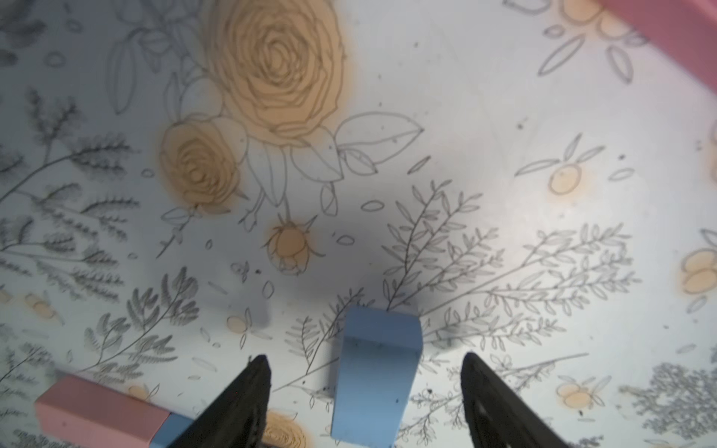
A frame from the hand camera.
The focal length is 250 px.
If the pink block located at (x=86, y=414) should be pushed toward the light blue block located at (x=382, y=347), do the fingers go on its left or right side in the camera image? left
Putting the light blue block located at (x=382, y=347) into the spot the pink block located at (x=86, y=414) currently occupies means moving it which way in the image, left or right? left
